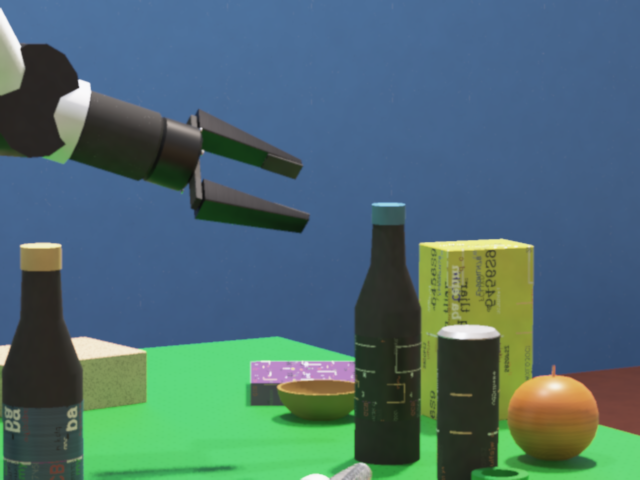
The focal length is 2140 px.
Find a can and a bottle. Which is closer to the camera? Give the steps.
Can: at (467, 400), depth ≈ 180.1 cm
Bottle: at (42, 379), depth ≈ 155.9 cm
Comparison: 155.9 < 180.1
Closer: bottle
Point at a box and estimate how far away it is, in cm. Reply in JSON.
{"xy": [478, 299], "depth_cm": 209.2}
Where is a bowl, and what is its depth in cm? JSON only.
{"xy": [318, 398], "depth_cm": 208.3}
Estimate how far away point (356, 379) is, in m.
1.919
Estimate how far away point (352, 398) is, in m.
2.097
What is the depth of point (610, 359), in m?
6.445
